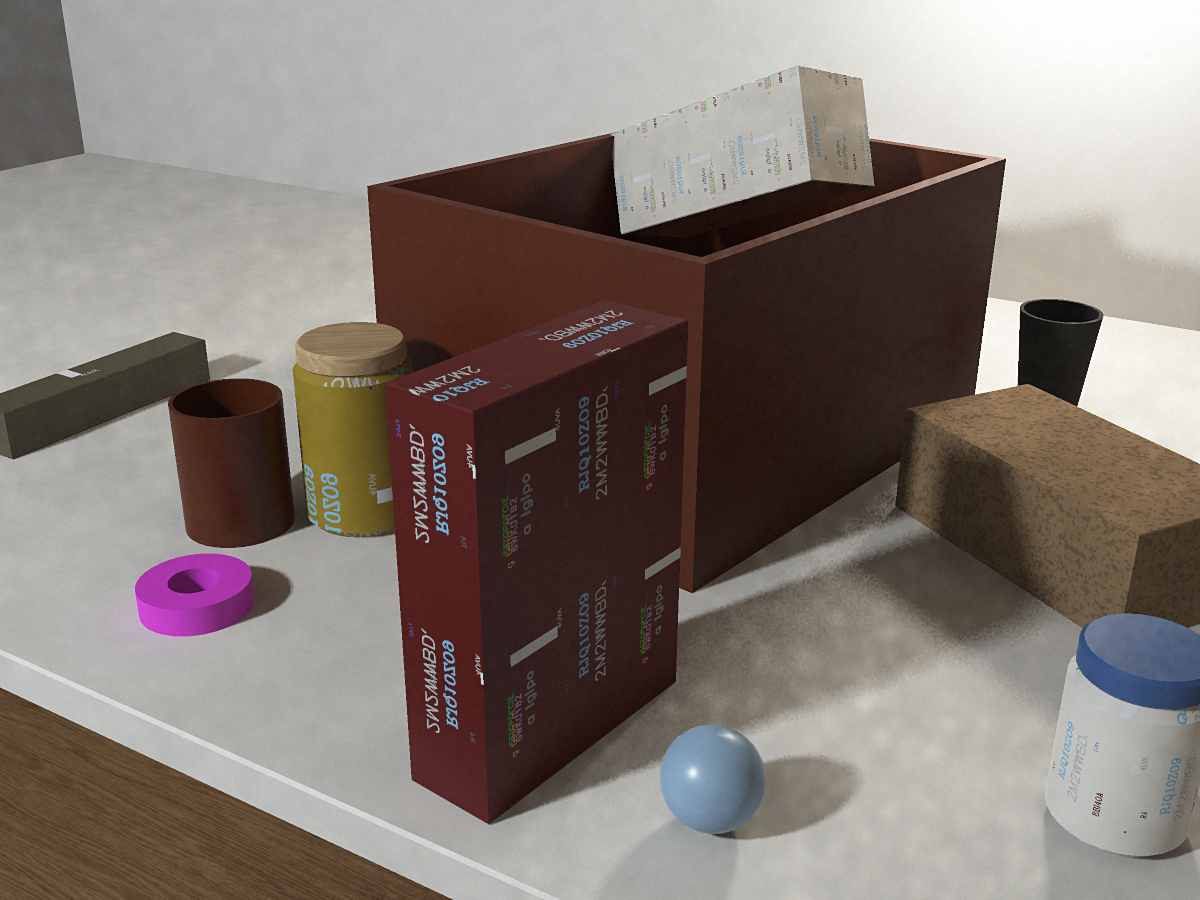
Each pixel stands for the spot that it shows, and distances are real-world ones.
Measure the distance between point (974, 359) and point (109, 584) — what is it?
2.291 ft

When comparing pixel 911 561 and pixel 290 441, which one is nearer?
pixel 911 561

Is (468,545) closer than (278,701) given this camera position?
Yes

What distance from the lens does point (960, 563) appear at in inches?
34.79

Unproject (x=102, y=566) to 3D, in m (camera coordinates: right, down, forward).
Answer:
(-0.333, 0.078, 0.874)

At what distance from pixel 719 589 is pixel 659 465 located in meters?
0.197

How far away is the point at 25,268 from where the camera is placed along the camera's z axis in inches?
59.46

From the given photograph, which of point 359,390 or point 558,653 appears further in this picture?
point 359,390

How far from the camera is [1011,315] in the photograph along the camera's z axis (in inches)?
53.98

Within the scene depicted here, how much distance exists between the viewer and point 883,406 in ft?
3.234

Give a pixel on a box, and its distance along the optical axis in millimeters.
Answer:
(744, 154), 1009 millimeters

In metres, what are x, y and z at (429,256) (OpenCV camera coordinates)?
(-0.119, -0.135, 0.912)

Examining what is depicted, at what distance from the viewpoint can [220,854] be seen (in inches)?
74.17

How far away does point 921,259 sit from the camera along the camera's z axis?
0.967 metres

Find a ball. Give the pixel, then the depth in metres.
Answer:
[712, 779], 0.609 metres

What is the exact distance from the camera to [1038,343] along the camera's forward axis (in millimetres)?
1065

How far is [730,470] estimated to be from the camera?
84.0 cm

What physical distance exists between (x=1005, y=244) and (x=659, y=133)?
0.507 metres

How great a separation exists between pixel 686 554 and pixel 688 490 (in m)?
0.046
